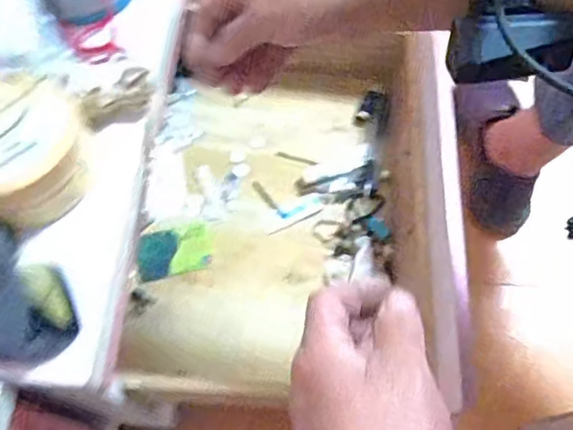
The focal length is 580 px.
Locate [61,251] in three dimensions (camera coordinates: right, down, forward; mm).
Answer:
(-152, 25, 396)

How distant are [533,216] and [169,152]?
44.8 centimetres

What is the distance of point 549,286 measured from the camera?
0.73 m

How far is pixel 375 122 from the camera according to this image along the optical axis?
722 millimetres

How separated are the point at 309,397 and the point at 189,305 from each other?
0.39m

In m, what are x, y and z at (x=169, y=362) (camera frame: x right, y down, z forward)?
(-0.115, 0.146, 0.577)

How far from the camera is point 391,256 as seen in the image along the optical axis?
0.64 m

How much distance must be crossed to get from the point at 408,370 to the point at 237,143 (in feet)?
1.67

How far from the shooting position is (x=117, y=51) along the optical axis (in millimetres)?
463

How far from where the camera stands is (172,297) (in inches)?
23.80

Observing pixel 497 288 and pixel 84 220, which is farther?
pixel 497 288

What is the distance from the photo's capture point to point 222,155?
687 millimetres

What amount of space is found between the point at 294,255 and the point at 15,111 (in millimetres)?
342

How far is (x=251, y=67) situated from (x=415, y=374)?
0.26 m

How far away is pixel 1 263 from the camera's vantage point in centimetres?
37.0

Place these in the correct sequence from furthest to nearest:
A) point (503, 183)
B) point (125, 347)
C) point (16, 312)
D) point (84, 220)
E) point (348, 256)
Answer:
point (503, 183), point (348, 256), point (125, 347), point (84, 220), point (16, 312)

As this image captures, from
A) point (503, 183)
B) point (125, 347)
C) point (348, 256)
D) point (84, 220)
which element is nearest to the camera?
point (84, 220)

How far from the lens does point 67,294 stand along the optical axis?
1.255 feet

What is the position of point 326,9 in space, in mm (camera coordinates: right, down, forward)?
(24, -122, 347)

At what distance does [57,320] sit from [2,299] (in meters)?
0.04

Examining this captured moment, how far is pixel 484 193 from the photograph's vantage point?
0.72m

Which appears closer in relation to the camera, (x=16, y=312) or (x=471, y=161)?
(x=16, y=312)

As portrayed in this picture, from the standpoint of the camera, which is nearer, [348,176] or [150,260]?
[150,260]
